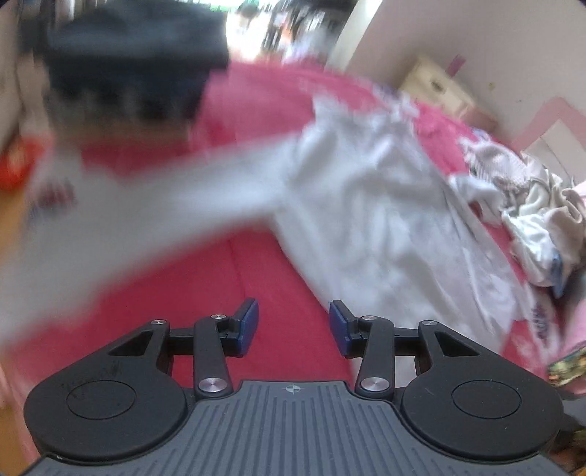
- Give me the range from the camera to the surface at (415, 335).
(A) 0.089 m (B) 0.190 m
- A
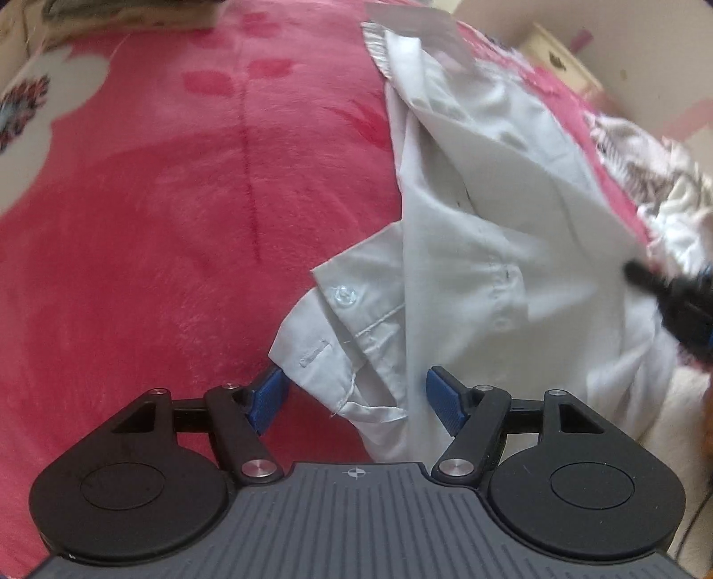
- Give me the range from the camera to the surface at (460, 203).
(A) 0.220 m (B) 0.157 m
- A
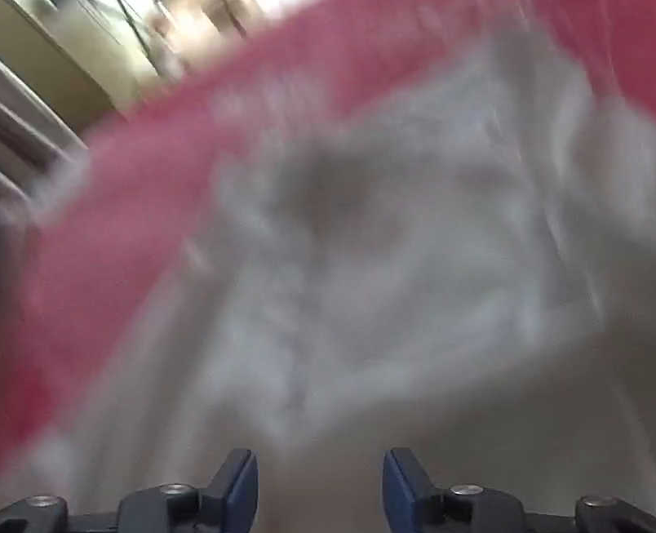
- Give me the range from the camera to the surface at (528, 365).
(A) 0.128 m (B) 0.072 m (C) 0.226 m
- C
